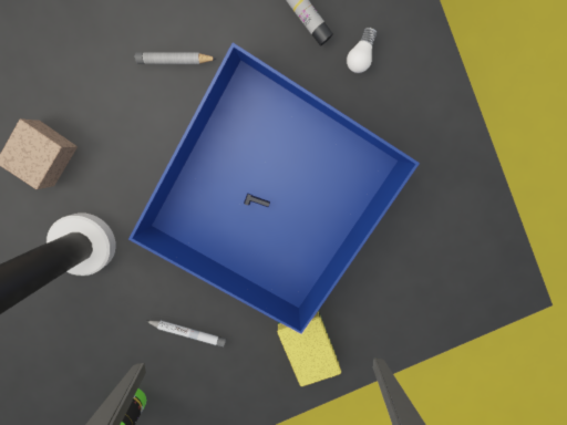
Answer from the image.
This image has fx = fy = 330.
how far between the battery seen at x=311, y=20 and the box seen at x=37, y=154 39.0 centimetres
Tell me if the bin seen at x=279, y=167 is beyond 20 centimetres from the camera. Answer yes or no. Yes
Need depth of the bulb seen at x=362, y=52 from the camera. 40.9 centimetres
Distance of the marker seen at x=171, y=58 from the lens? 42.6 centimetres
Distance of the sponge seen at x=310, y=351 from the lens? 50.0 centimetres
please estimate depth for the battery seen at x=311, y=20 41.0 centimetres
